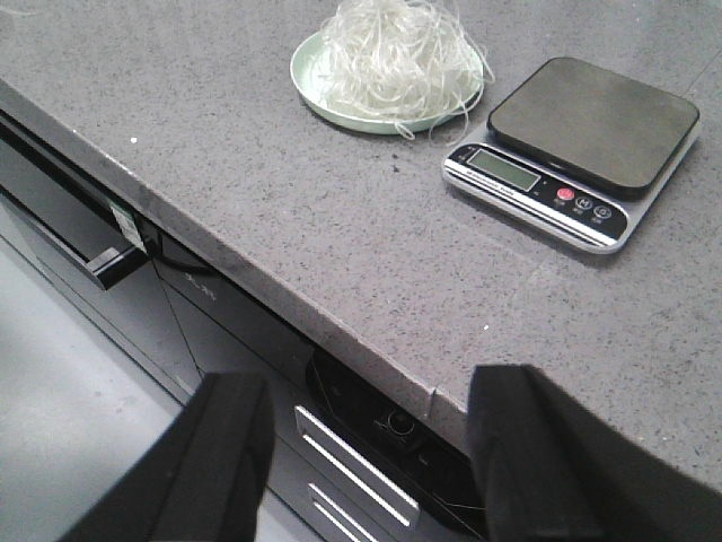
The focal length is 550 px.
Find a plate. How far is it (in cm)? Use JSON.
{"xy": [309, 61], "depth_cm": 55.5}
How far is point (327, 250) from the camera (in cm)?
40.7
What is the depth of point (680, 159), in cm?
45.1
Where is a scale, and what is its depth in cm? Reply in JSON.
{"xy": [575, 155], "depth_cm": 42.6}
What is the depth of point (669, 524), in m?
0.066
